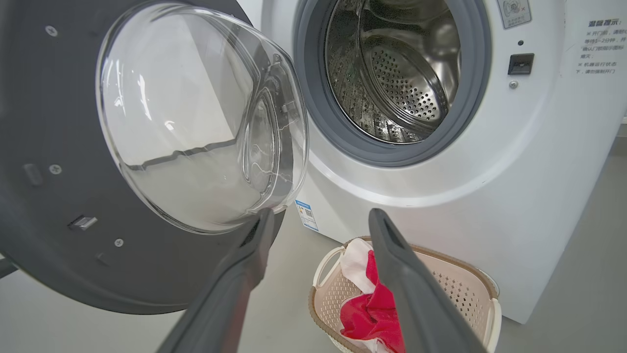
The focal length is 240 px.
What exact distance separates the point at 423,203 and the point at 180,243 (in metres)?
0.40

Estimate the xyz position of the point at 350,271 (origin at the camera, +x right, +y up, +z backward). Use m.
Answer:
(0.084, -0.168, -0.527)

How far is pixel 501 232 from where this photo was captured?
1.233ft

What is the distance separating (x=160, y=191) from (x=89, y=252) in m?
0.08

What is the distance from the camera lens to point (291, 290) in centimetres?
66.8

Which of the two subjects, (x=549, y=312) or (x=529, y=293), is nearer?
(x=529, y=293)

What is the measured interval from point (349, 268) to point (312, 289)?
0.319 ft

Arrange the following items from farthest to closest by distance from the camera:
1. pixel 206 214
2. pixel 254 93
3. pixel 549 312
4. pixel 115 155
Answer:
pixel 549 312
pixel 254 93
pixel 206 214
pixel 115 155

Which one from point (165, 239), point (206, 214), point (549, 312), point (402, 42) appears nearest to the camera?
point (165, 239)

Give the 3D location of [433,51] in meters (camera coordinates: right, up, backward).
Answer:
(0.327, 0.391, -0.640)

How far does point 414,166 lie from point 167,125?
39.2 cm

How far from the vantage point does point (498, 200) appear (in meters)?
0.35

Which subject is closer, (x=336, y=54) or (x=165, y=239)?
(x=165, y=239)

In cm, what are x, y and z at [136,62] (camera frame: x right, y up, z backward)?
(-17.2, 13.0, -22.8)

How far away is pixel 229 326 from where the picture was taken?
6.2 centimetres

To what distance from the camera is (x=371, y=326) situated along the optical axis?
16.23 inches

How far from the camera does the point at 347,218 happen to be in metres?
0.63

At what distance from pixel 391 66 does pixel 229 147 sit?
0.64m

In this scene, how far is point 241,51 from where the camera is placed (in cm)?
32.6

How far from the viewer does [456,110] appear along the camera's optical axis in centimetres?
34.1

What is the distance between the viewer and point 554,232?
324 mm

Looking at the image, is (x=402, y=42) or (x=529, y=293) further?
(x=402, y=42)

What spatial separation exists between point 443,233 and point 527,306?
0.641 ft
